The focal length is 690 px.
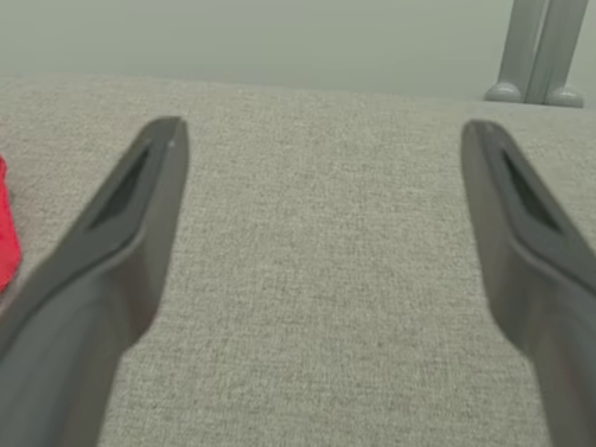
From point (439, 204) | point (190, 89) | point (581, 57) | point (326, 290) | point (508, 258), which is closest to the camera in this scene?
point (508, 258)

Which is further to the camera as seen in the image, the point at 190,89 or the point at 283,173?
the point at 190,89

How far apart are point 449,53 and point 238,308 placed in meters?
0.531

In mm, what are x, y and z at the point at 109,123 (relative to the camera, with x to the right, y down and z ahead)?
(-109, -58, 390)

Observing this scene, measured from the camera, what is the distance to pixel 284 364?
25.8 centimetres

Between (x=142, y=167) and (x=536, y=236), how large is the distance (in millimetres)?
52

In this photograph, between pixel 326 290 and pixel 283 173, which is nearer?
pixel 326 290

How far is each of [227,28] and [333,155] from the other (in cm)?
40.9

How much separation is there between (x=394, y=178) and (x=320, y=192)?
4.0 centimetres

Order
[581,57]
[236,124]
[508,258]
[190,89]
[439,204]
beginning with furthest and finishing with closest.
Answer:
[581,57]
[190,89]
[236,124]
[439,204]
[508,258]

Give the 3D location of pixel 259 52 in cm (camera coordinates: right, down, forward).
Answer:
(-4.2, -19.0, 73.9)

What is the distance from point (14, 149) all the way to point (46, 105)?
0.054 meters

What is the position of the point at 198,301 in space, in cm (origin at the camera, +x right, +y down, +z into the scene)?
(-3.9, 3.0, 27.9)

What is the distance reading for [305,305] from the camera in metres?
0.280

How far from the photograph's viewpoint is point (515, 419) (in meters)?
0.243

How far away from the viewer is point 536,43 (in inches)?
28.01

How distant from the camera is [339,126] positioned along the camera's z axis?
1.308ft

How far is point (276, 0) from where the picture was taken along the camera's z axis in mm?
699

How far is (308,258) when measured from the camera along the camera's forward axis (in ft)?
0.984

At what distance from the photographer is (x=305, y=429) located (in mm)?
239

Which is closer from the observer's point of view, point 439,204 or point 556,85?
point 439,204

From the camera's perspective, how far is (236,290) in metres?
0.285
